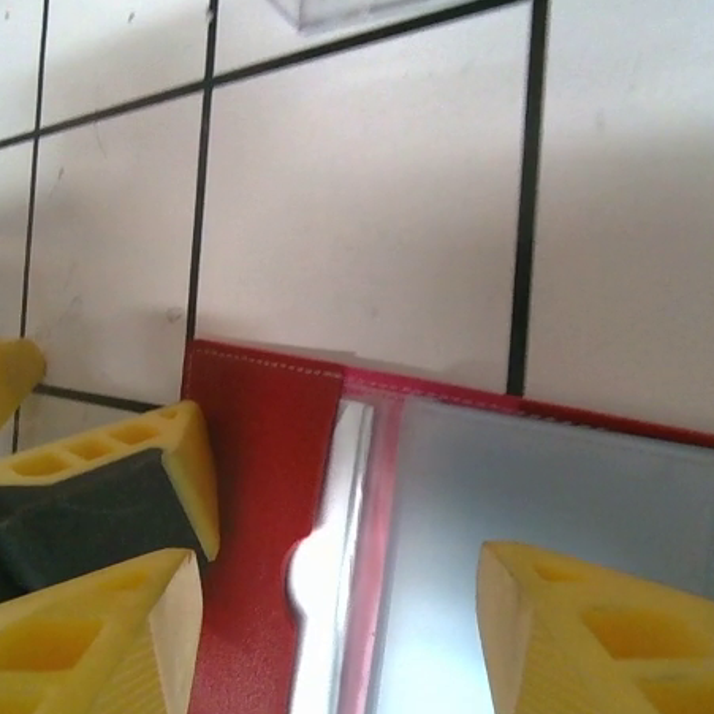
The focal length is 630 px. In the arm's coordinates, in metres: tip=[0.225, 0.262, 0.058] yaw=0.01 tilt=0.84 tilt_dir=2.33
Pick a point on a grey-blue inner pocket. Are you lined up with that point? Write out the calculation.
Grey-blue inner pocket: pixel (577, 485)
Going straight down, the gripper lands at: (471, 532)
Gap right in the image ≈ 0.022 m
Gap up in the image ≈ 0.011 m
Image right, in the arm's axes = (cos(yaw), sin(yaw)) = (cos(0.01), sin(0.01)) = (1.000, 0.010)
Image up, in the arm's axes = (-sin(yaw), cos(yaw)) = (-0.010, 1.000)
Move = gap right × image right + gap up × image up = 0.022 × (1.000, 0.010) + 0.011 × (-0.010, 1.000) = (0.022, 0.011) m
Goal = tip + move = (0.225, 0.262) + (0.022, 0.011) = (0.247, 0.273) m
Length of the move = √(0.022² + 0.011²) = 0.025 m
Lined up (within 0.02 m)? 0.025 ≥ 0.02, so no
